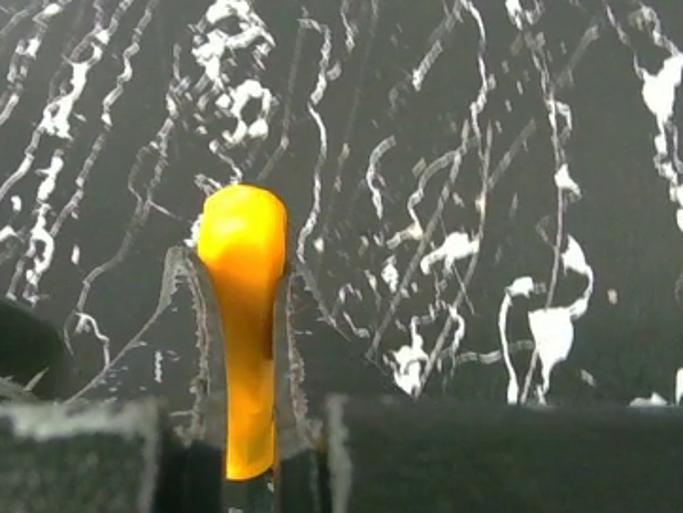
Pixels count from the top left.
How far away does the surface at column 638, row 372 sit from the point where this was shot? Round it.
23 cm

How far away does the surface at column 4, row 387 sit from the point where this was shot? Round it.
15 cm

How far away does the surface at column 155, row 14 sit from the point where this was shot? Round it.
45 cm

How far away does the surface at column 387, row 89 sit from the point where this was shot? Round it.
34 cm

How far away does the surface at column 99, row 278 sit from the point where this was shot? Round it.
34 cm

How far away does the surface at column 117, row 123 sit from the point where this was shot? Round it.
40 cm

